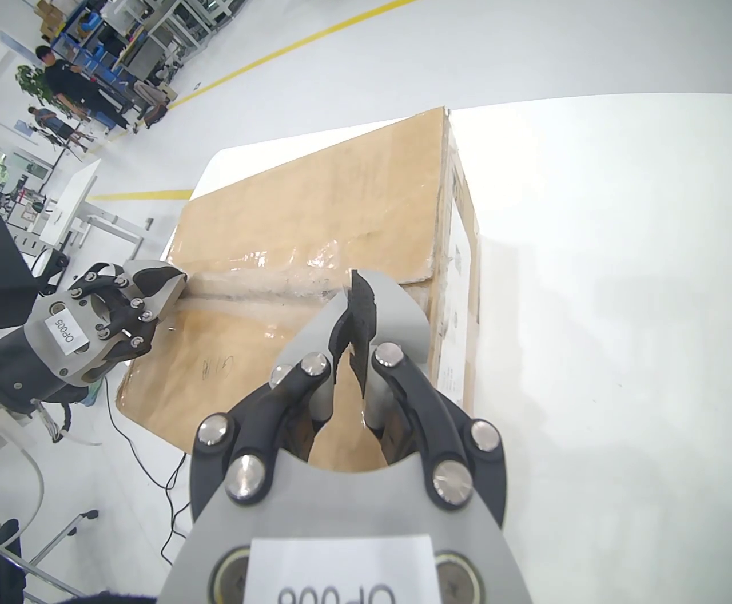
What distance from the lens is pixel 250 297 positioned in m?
0.20

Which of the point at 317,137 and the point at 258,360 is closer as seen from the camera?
the point at 258,360

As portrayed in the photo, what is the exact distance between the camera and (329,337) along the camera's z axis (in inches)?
3.81

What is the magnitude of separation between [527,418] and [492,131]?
32.1cm

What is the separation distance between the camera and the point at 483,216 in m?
0.30

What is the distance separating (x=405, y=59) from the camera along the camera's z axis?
1405 mm

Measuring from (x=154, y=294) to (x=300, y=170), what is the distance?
18.0cm

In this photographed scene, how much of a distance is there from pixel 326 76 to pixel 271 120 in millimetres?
462

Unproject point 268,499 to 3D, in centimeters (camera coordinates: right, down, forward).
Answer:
(-2.0, 4.5, 5.6)

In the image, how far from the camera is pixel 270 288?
19.1 cm

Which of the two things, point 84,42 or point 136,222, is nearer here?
point 136,222

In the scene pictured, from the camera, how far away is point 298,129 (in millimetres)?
1661

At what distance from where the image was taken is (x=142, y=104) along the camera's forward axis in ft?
11.38

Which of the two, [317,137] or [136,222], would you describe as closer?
[317,137]

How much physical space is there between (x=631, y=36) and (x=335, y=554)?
1.63 m

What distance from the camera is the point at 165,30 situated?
3.39m

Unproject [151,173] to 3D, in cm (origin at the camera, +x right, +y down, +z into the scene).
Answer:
(-212.3, -114.7, 266.7)

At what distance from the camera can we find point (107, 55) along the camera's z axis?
140.96 inches

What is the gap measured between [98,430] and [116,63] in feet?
14.81

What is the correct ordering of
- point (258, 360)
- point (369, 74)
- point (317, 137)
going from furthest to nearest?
point (369, 74), point (317, 137), point (258, 360)

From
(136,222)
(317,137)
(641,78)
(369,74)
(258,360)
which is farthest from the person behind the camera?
(136,222)

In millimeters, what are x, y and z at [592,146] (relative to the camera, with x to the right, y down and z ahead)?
(237, -145, 267)

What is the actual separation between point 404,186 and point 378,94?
5.172ft
